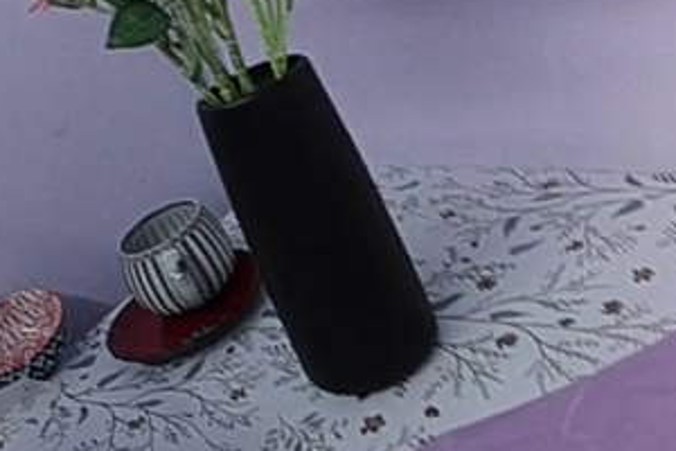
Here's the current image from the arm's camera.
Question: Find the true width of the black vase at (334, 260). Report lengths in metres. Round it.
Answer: 0.08 m

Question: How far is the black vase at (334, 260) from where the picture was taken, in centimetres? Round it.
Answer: 45 cm

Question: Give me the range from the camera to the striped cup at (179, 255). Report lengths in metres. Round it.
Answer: 0.60 m

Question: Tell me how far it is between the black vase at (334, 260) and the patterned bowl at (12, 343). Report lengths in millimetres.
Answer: 419 mm

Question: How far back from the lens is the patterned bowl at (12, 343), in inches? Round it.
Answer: 27 in

